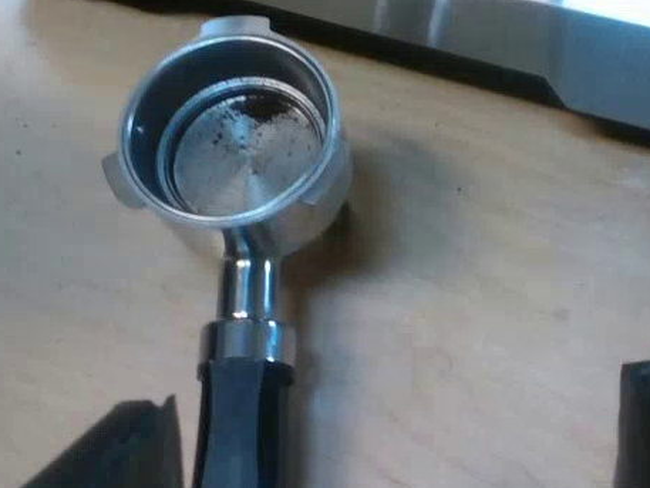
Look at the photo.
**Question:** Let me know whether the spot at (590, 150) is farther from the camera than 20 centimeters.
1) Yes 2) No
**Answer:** 1

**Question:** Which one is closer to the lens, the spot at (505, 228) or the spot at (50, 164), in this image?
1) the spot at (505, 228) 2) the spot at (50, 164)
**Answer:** 1

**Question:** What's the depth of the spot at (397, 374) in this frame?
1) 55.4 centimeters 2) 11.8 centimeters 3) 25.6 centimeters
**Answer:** 3

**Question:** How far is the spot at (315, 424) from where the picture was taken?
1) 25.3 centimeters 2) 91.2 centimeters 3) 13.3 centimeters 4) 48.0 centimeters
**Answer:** 1

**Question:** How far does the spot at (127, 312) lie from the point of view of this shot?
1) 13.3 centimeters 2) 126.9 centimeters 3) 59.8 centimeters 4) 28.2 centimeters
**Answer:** 4

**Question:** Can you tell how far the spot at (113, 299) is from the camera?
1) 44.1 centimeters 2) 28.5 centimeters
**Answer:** 2

